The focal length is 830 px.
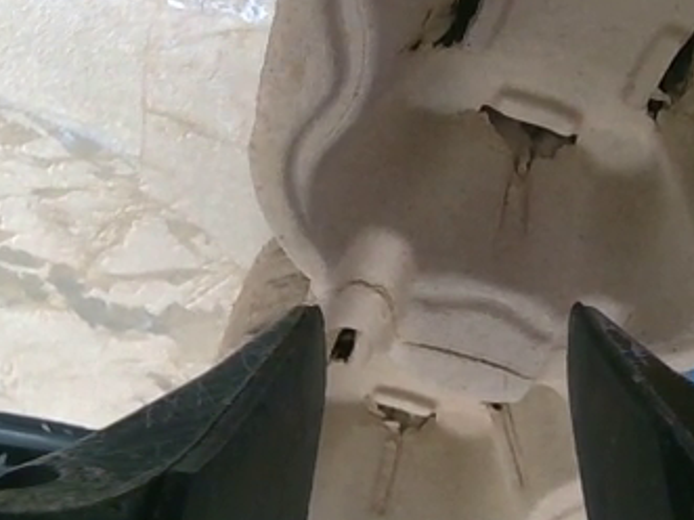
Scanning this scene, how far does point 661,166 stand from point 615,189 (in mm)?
12

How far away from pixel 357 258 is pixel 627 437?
84 mm

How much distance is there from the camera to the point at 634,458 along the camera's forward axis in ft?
0.293

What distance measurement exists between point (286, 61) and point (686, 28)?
0.081 m

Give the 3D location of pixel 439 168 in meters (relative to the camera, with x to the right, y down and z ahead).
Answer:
(0.020, -0.019, 0.174)

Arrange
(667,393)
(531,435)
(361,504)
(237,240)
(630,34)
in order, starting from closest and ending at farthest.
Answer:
(667,393) → (630,34) → (531,435) → (361,504) → (237,240)

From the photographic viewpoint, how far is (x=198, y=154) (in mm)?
256

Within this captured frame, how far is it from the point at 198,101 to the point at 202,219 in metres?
0.046

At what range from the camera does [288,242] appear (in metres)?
0.158

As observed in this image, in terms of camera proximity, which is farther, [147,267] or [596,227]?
[147,267]

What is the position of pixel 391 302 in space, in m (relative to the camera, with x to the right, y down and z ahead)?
(0.010, 0.009, 0.174)

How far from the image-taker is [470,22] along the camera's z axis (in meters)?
0.161

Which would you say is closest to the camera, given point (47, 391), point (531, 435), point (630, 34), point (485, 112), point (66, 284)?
point (630, 34)

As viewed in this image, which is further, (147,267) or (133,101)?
(147,267)

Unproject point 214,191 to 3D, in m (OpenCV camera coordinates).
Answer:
(-0.041, -0.022, 0.265)

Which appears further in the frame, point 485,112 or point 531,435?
point 531,435

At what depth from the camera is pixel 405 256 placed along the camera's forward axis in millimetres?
166

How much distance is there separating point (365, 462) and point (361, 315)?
0.267 feet

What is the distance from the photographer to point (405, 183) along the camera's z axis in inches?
6.75

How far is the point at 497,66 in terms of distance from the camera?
170mm

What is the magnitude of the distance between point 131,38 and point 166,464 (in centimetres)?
17.6

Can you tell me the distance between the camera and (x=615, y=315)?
0.167 meters

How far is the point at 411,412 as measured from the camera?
25.0cm
